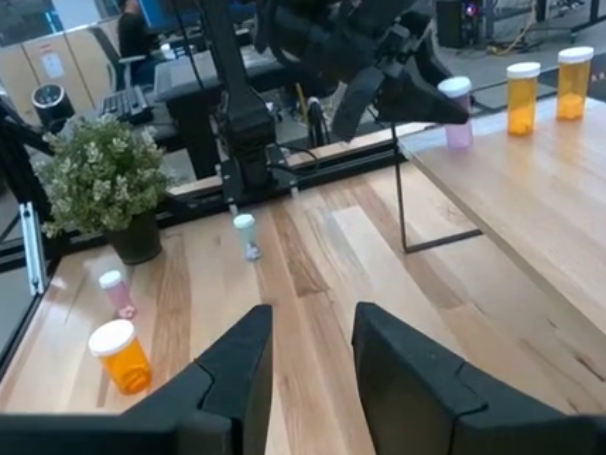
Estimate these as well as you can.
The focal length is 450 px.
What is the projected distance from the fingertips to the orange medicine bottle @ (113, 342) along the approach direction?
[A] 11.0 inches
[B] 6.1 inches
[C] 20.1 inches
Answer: A
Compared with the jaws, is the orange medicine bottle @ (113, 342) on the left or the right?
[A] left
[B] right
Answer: A
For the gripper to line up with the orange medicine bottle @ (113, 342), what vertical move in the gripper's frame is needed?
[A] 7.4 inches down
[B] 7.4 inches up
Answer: A
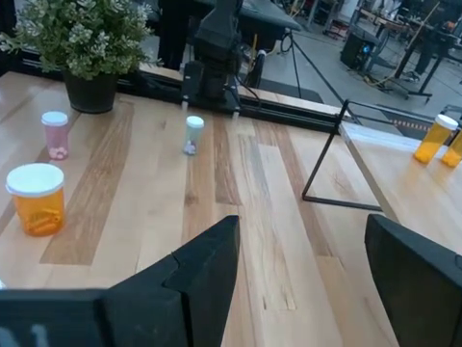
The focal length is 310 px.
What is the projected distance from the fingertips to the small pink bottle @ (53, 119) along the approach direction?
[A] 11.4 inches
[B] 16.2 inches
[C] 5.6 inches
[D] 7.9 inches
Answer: A
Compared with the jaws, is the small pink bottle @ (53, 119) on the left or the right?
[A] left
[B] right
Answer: A
